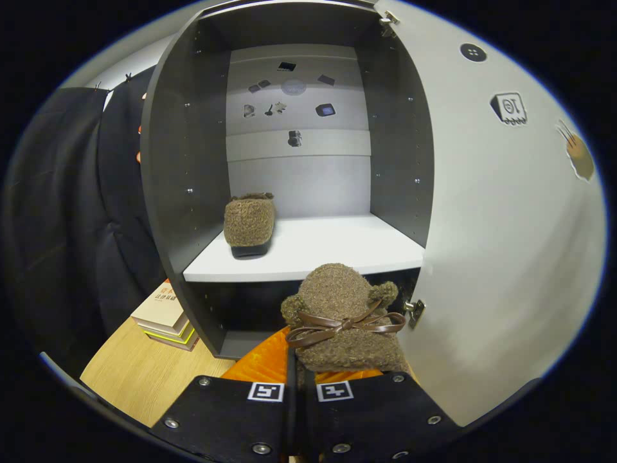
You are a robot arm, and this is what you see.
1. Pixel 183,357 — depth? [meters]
0.348 m
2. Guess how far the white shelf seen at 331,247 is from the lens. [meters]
0.310 m
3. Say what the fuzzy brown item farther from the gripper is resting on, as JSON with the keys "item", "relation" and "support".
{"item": "fuzzy brown item", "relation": "on", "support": "white shelf"}
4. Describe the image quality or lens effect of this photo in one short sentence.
The photo is fairly clear and well lit, with strong fisheye distortion and dark corners.
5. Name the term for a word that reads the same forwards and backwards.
A palindrome
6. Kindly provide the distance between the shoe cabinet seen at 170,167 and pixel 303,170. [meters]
0.307 m
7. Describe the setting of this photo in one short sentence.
It is an indoor scene with an open cabinet standing by a light wooden surface and dark cloth hanging to the left.
